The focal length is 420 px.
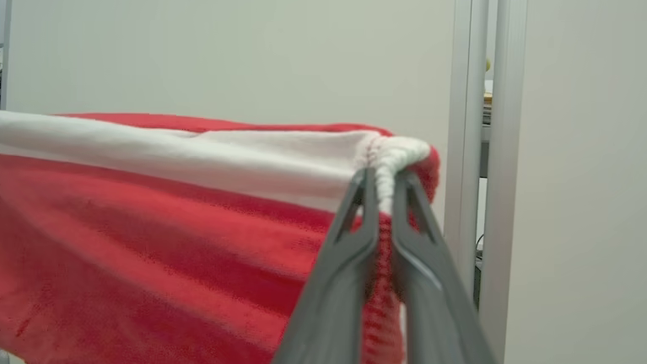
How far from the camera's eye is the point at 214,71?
1.953ft

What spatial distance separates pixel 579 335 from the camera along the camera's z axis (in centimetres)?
39.9

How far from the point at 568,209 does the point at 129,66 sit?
2.132ft

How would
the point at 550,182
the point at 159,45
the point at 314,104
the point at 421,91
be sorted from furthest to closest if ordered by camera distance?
the point at 159,45 > the point at 314,104 > the point at 421,91 > the point at 550,182

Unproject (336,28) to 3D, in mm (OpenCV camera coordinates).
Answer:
(16, -189, 500)

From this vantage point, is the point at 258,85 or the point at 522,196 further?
the point at 258,85

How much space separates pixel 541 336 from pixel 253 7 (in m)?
0.531

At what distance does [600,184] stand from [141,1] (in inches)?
26.42

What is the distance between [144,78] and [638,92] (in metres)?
0.653

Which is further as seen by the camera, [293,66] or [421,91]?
[293,66]

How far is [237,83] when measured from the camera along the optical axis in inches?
22.76

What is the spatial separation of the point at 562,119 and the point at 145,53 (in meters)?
0.589

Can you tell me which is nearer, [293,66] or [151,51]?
[293,66]

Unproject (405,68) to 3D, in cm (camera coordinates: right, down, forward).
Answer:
(9.4, -13.2, 46.4)

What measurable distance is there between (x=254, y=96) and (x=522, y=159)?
0.349 meters

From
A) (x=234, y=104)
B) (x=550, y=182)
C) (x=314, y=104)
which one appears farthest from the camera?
(x=234, y=104)

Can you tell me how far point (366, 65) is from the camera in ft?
1.597

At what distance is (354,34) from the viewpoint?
1.608ft

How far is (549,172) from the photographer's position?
39.6cm

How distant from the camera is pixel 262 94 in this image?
560mm

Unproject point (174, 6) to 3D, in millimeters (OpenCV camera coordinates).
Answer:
(-214, -255, 621)

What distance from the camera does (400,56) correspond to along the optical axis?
46.6cm

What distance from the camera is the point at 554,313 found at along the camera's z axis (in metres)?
0.410
